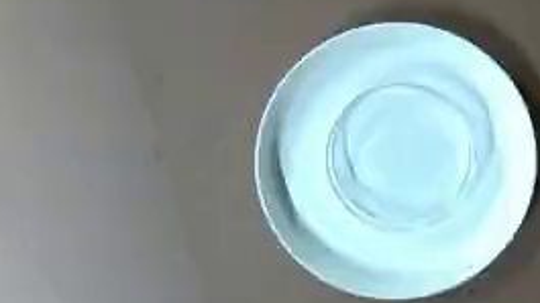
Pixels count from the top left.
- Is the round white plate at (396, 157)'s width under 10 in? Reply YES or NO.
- YES
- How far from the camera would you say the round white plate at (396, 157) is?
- about 53.7 cm
